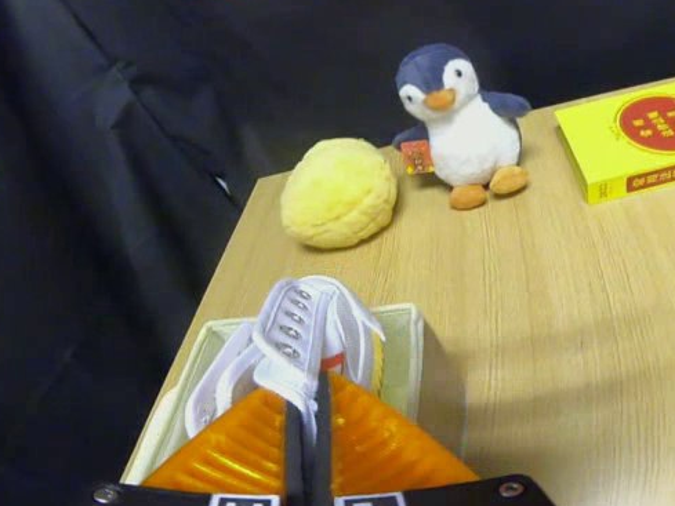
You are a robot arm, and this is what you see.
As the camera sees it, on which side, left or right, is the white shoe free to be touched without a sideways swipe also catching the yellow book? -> Left
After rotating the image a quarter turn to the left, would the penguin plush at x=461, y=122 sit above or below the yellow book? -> Below
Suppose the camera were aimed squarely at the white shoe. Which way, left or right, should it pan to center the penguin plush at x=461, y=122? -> Right
